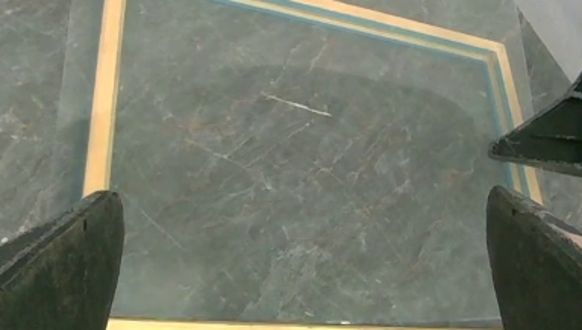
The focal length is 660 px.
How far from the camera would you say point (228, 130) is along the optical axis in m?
0.559

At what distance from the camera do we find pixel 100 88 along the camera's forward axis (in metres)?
0.504

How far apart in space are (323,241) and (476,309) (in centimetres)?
15.6

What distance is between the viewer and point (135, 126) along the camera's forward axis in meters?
0.525

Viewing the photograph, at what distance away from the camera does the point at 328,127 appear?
23.69 inches

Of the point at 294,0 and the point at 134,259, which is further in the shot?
the point at 294,0

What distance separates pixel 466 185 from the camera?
64.2 centimetres

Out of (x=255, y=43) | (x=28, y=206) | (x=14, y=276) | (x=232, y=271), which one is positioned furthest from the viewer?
(x=255, y=43)

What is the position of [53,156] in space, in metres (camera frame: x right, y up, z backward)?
(-0.175, 0.007, -0.489)

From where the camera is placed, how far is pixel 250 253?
0.521 meters

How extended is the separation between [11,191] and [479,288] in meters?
0.401

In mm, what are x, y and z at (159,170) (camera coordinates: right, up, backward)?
(-102, -4, -518)

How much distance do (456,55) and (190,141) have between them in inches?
13.09

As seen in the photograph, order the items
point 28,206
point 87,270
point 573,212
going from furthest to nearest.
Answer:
1. point 573,212
2. point 28,206
3. point 87,270

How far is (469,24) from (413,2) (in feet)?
0.250

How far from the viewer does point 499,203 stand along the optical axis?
5.41 inches

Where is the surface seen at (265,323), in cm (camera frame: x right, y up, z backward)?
(-1.8, -11.8, -50.1)

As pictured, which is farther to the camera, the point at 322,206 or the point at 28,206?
the point at 322,206

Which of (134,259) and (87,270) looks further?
(134,259)

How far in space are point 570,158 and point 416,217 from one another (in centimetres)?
14.6

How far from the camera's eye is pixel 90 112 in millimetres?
515

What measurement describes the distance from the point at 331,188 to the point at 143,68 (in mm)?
190

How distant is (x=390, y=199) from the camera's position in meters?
0.597
